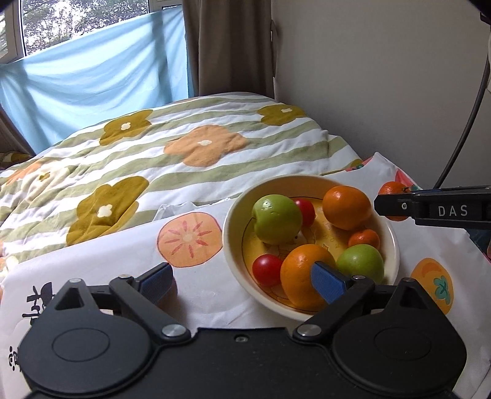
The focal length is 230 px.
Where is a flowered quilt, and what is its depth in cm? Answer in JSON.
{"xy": [200, 150], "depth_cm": 76.3}
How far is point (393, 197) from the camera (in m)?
0.138
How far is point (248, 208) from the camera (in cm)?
28.1
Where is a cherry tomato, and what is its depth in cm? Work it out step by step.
Position in the image: (266, 266)
Endpoints: (265, 285), (268, 254)
Size in pixels = √((268 − 265)² + (285 − 254)²) = 31 px
Physical size ≈ 3.1 cm
Depth = focal length × physical size ÷ size in pixels = 230 × 3.1 ÷ 31 = 23.0 cm
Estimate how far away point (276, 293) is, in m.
0.216
